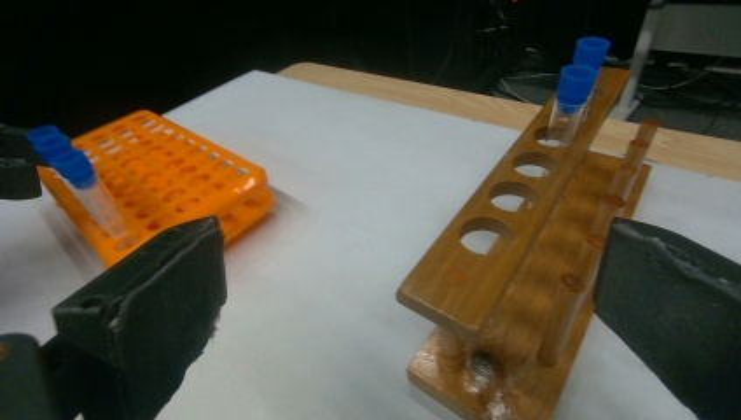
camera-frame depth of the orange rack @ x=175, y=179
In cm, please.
30.8 cm
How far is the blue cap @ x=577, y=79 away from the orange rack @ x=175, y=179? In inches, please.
11.4 in
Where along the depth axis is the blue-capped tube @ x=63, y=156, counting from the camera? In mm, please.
213 mm
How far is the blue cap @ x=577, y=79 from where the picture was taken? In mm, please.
179 mm
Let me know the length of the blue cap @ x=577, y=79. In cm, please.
2.0 cm
